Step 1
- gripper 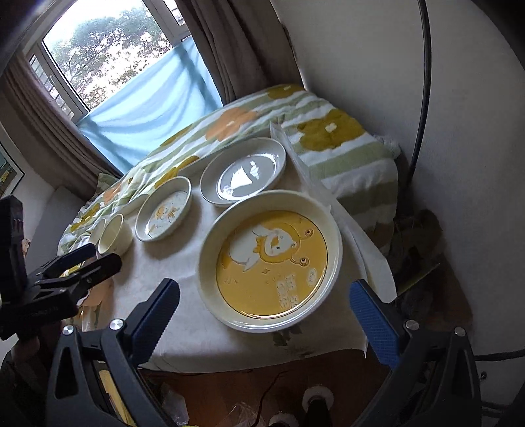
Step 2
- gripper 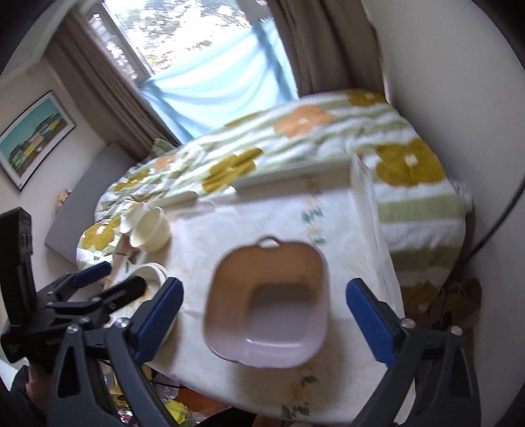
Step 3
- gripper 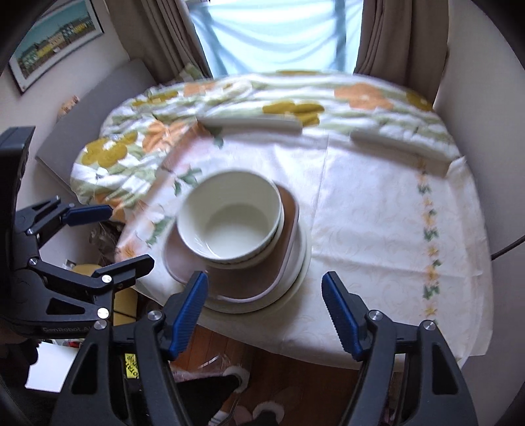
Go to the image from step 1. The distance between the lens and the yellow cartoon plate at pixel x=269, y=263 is twenty-six centimetres.
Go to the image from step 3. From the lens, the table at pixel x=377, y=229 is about twenty-eight centimetres away.
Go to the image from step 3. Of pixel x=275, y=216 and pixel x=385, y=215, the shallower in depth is pixel x=275, y=216.
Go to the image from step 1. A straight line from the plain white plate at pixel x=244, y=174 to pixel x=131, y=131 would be one hundred forty-eight centimetres long.
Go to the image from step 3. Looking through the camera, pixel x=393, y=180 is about thirty-one centimetres away.
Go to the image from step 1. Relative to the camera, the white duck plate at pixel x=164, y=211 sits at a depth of forty-four centimetres.
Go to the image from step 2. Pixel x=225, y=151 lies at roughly ninety-nine centimetres from the camera.
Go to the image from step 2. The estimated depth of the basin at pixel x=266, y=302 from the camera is twenty-six centimetres.
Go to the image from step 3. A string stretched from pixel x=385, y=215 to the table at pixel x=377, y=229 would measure three centimetres.
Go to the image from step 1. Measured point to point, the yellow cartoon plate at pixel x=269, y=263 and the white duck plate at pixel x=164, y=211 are thirty-one centimetres apart.
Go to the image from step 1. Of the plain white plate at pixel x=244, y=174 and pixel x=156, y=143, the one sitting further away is pixel x=156, y=143.
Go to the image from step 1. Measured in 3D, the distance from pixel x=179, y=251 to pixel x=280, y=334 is twenty-four centimetres.
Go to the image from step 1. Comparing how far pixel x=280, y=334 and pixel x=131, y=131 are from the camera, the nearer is pixel x=280, y=334.
